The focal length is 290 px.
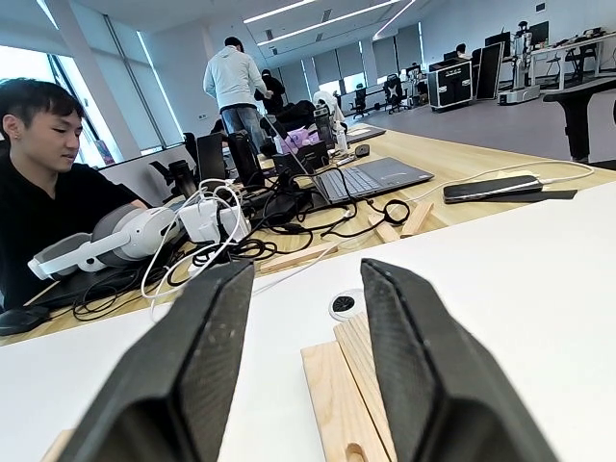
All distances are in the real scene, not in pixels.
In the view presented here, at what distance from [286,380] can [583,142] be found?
1.372 metres

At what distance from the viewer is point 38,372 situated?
0.384 m

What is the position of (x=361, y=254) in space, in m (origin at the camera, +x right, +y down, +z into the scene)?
(0.079, 0.009, 0.433)

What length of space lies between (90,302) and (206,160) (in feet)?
1.920

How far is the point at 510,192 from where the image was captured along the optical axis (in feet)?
1.593

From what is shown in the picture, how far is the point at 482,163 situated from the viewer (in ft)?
2.207

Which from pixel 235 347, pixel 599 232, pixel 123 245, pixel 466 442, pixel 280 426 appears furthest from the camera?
pixel 123 245

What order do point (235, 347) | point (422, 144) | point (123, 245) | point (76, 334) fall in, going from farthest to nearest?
point (422, 144)
point (123, 245)
point (76, 334)
point (235, 347)

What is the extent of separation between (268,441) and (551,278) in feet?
0.992

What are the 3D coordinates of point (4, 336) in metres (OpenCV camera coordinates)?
(-0.555, 0.161, 0.524)

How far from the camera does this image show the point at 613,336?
21.7 centimetres

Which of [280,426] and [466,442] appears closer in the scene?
[466,442]

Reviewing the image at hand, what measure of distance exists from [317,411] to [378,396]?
0.047m

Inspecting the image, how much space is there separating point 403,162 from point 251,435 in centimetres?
83.5

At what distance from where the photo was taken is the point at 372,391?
0.713ft

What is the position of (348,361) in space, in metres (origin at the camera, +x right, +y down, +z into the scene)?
(0.035, 0.096, 0.248)

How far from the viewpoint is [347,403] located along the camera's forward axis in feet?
0.708

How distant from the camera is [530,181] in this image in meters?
0.493

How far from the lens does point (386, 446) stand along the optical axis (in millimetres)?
183

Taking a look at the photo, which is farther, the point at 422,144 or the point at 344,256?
the point at 422,144

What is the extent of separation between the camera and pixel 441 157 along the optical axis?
2.652ft

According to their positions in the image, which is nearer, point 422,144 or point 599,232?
point 599,232

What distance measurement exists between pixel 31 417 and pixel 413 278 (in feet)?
1.441
